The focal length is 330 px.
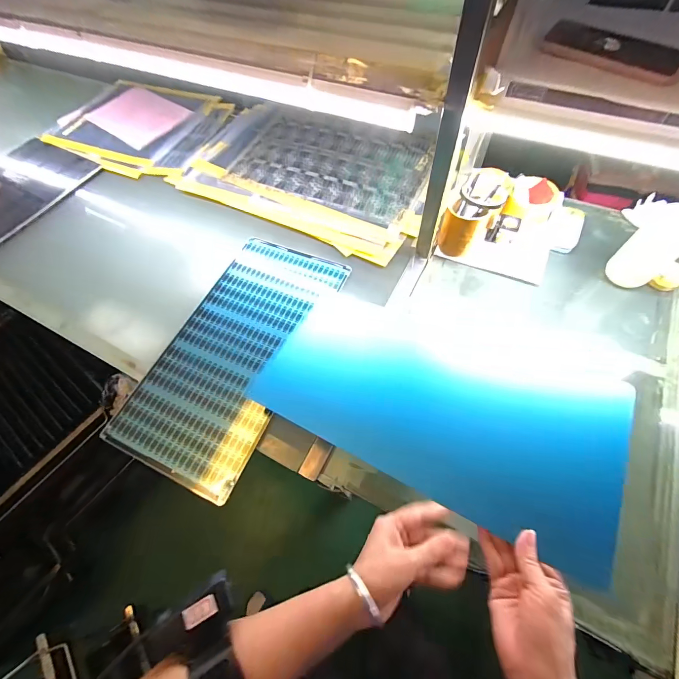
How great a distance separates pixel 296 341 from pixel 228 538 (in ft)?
3.296

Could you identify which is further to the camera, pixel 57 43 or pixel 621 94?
pixel 57 43

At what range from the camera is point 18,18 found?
2.322 ft

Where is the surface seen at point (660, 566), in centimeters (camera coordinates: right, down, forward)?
(42.6, 30.1, 43.2)

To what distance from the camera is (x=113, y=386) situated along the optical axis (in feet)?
2.082

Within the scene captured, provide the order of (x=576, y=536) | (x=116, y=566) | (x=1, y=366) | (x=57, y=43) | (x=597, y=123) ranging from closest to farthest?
1. (x=576, y=536)
2. (x=597, y=123)
3. (x=57, y=43)
4. (x=1, y=366)
5. (x=116, y=566)

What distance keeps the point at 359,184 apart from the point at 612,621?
2.943ft

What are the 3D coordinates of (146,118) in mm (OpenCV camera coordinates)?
(-621, -709, 1046)

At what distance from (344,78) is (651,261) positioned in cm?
62.7

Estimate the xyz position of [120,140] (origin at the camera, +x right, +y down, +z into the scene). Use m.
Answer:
(-0.682, -0.619, 1.014)

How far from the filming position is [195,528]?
1.210 meters

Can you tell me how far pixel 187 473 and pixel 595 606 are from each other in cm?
60.0

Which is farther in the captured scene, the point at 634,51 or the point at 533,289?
the point at 533,289

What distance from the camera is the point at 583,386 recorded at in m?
0.426

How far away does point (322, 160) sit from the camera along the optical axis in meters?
0.865

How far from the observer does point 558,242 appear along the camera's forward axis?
0.691 meters

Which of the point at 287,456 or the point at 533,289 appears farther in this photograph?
the point at 533,289

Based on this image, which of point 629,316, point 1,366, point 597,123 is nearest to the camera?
point 597,123

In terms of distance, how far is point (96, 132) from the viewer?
1.043 m

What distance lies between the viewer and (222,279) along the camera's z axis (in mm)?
701

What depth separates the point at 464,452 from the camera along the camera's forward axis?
0.535m

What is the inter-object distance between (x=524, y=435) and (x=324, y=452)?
0.995 ft

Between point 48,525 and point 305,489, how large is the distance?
0.789m
